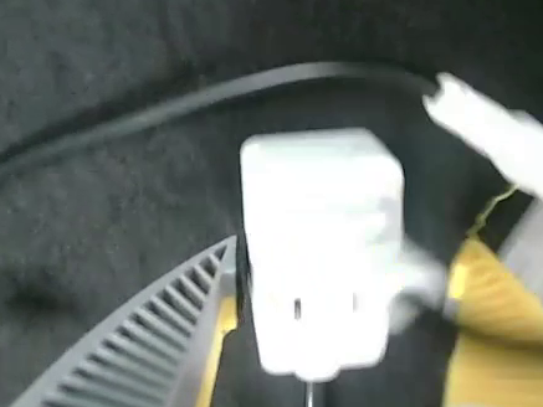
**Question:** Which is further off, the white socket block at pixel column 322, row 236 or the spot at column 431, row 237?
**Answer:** It's the spot at column 431, row 237.

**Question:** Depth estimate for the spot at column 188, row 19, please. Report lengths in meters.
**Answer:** Around 0.105 meters.

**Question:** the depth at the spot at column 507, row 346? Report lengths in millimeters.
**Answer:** Close to 95 millimeters.

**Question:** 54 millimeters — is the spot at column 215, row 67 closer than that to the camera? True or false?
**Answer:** false

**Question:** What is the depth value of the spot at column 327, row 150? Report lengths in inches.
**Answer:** Around 4.1 inches.

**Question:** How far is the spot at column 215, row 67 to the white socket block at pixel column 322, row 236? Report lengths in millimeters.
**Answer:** That's roughly 39 millimeters.

